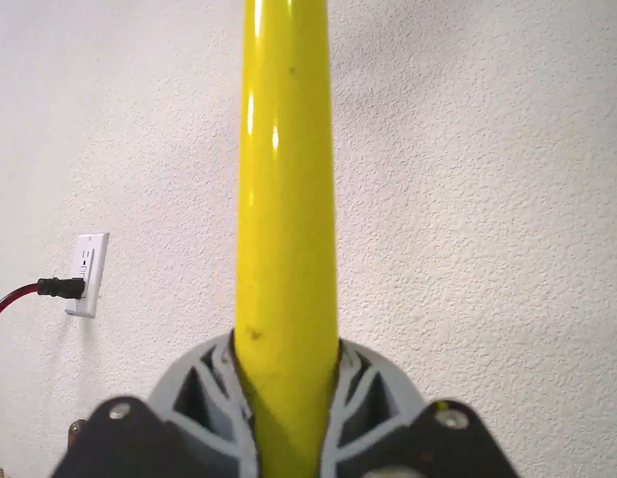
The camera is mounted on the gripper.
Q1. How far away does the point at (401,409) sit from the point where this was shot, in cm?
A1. 8.2 centimetres

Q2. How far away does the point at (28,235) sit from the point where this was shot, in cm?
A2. 62.0 centimetres

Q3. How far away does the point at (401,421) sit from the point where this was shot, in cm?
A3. 7.8 centimetres

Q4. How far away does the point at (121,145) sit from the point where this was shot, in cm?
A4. 54.7 centimetres

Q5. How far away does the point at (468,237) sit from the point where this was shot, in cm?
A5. 30.8 centimetres

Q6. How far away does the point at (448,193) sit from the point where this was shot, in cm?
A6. 32.2 centimetres

